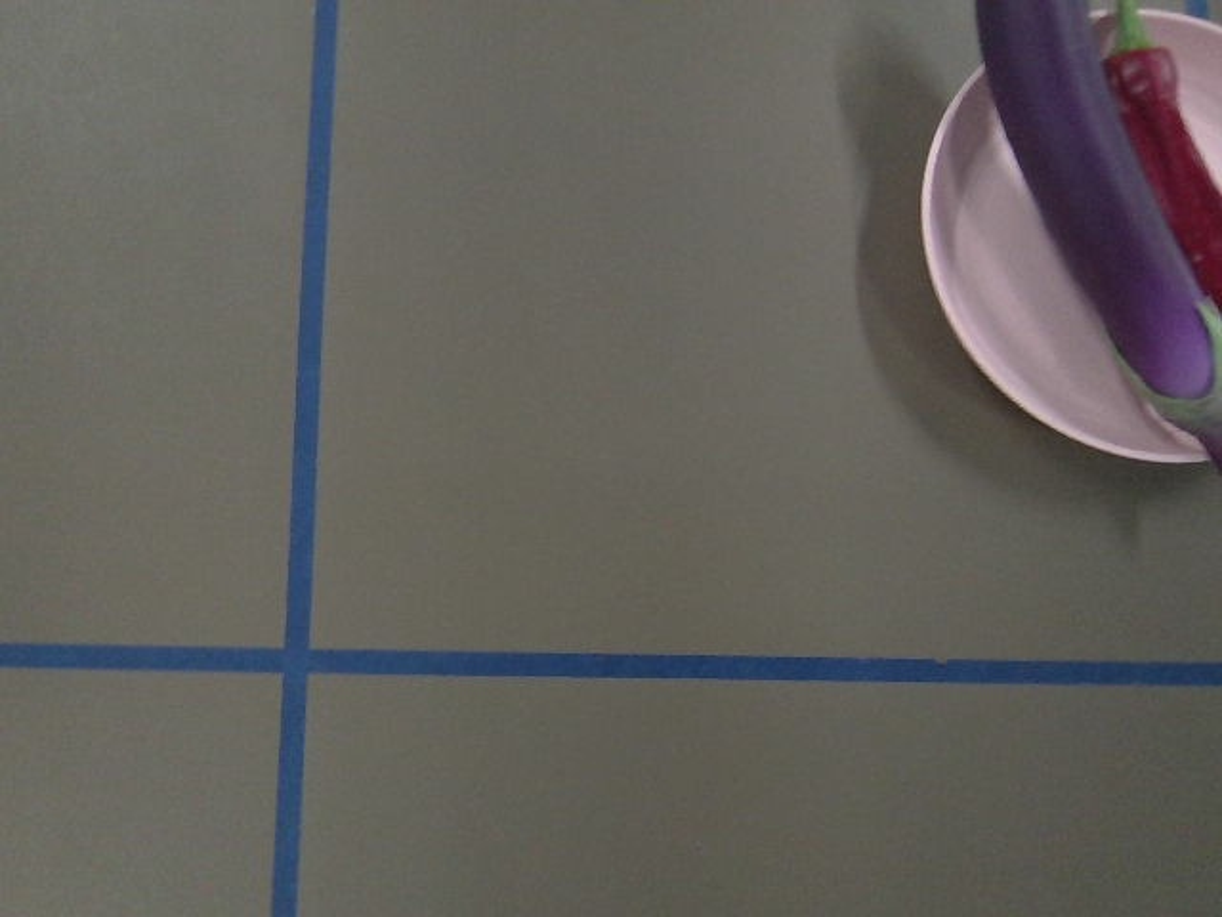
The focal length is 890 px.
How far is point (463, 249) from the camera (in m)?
0.388
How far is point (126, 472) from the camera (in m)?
0.373
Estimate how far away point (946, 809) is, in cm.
37.2
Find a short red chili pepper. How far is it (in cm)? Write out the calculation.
Location: (1142, 77)
Endpoints: (1142, 164), (1194, 145)
Apparent span = sqrt((1194 - 1142)**2 + (164 - 145)**2) = 55 px
True span ~ 2.2 cm
Distance from the camera = focal length * true span / apparent span = 890 * 2.2 / 55 = 35.6 cm
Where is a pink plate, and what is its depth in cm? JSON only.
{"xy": [1020, 316], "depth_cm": 38.6}
